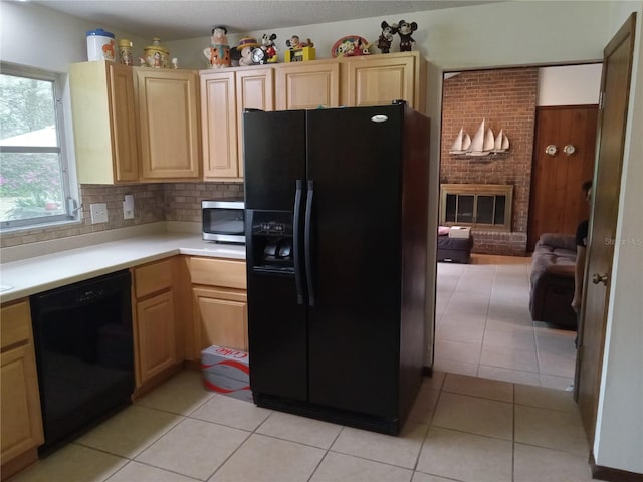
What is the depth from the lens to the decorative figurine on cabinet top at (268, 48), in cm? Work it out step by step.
Opposite edges: (268, 34), (269, 63)
Real span across the line of sight ≈ 19.8 cm
Apparent span = sqrt((269 - 268)^2 + (63 - 34)^2) = 29 px
Focal length ≈ 470 px
Depth = focal length * real span / apparent span = 470 * 19.8 / 29 = 320.9 cm
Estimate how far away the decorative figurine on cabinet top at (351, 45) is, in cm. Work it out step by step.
Opposite edges: (331, 49), (371, 46)
Real span across the line of sight ≈ 25.2 cm
Apparent span = sqrt((371 - 331)^2 + (49 - 46)^2) = 40 px
Depth = focal length * real span / apparent span = 470 * 25.2 / 40 = 296.1 cm
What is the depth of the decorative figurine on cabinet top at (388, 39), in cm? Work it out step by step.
Opposite edges: (387, 22), (381, 53)
Real span across the line of sight ≈ 19.7 cm
Apparent span = sqrt((387 - 381)^2 + (53 - 22)^2) = 32 px
Depth = focal length * real span / apparent span = 470 * 19.7 / 32 = 289.3 cm
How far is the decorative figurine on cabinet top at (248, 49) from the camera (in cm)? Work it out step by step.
Opposite edges: (248, 36), (248, 65)
Real span across the line of sight ≈ 20.0 cm
Apparent span = 65 - 36 = 29 px
Depth = focal length * real span / apparent span = 470 * 20.0 / 29 = 324.1 cm
